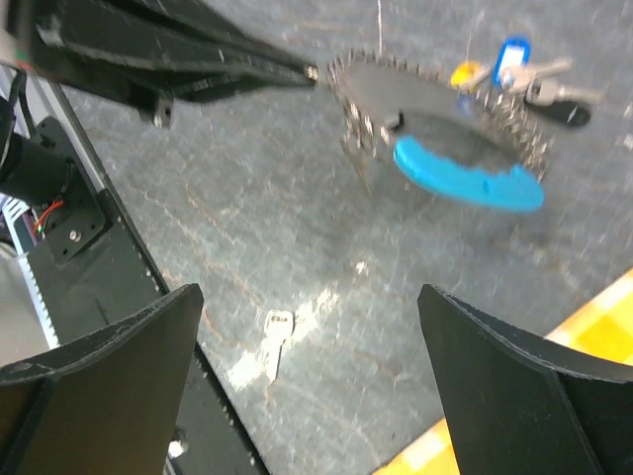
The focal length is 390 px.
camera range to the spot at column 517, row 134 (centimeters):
28.5
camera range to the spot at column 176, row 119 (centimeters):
41.2
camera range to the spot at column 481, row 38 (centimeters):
32.7
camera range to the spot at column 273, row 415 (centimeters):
29.3
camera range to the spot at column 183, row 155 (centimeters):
39.4
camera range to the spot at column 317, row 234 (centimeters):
32.3
